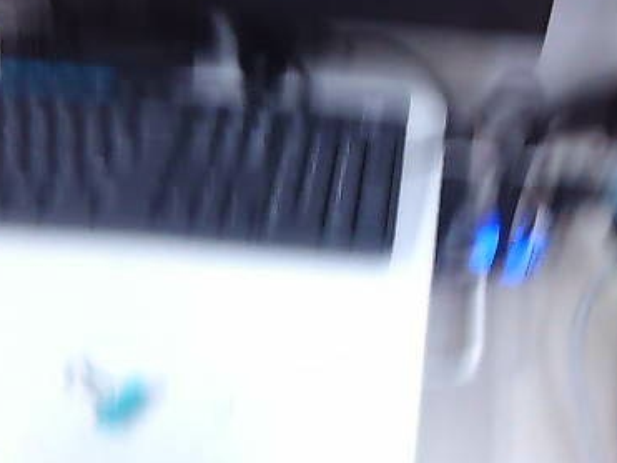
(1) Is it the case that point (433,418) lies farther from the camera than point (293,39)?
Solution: No
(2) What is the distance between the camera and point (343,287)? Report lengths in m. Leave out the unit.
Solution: 0.459
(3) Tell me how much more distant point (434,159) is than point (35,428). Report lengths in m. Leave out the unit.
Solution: 0.160
